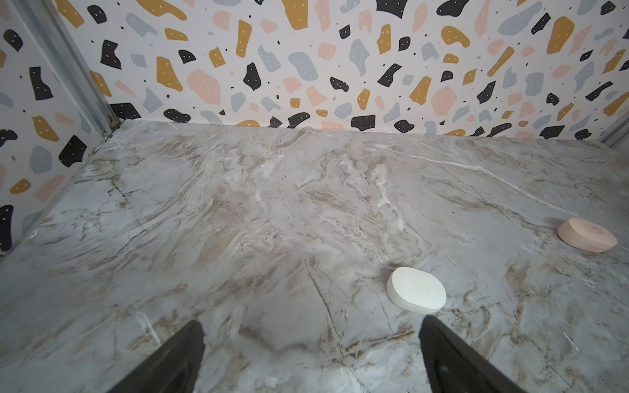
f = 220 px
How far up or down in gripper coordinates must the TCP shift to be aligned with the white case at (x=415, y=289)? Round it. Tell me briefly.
It's 9 centimeters down.
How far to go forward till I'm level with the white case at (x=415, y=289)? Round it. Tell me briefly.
11 centimeters ahead.
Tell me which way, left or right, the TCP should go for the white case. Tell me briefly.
The answer is right.
